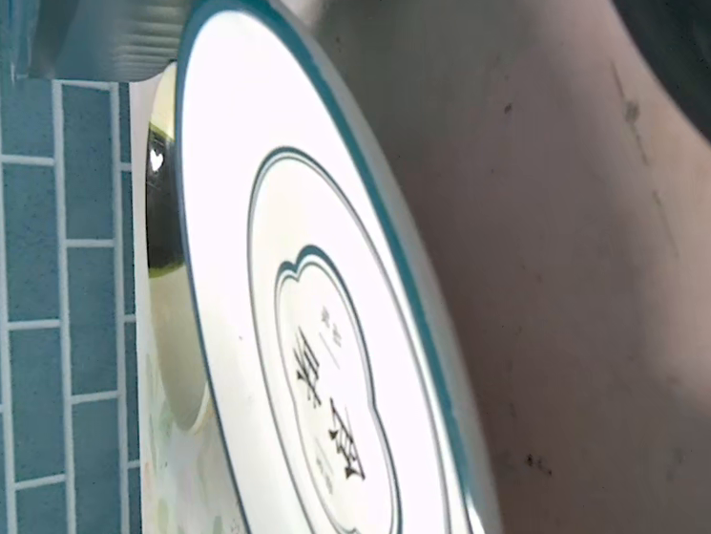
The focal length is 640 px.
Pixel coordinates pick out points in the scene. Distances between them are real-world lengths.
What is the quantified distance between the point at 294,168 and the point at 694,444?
10.3 cm

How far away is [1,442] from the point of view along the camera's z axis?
0.61 m

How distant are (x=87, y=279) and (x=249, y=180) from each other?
1.620 ft

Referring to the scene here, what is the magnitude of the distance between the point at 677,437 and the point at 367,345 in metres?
0.08

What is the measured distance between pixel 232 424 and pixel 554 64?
0.17 m

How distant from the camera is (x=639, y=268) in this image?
8.9 cm

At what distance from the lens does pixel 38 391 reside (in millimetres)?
624

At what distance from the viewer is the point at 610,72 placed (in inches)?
3.66

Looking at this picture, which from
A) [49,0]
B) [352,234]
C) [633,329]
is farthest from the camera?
[49,0]

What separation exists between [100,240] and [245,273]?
18.38 inches

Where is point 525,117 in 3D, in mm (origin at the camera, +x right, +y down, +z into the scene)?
(31, -25, 112)

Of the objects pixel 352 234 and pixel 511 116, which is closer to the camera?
pixel 511 116

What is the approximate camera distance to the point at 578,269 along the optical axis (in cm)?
10.0

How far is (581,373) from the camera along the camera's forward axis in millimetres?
100

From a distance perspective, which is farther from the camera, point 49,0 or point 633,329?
point 49,0

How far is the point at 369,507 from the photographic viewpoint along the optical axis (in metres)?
0.16

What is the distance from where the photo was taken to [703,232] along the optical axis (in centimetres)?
7.9

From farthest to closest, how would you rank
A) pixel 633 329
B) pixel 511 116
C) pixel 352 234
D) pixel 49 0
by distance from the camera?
pixel 49 0 > pixel 352 234 > pixel 511 116 > pixel 633 329

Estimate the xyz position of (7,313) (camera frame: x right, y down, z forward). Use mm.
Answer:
(-276, 38, 611)

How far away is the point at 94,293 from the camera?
0.64m

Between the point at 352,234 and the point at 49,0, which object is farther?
the point at 49,0

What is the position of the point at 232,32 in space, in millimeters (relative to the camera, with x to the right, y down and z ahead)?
(-25, -48, 152)

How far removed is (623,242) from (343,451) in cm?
10.4
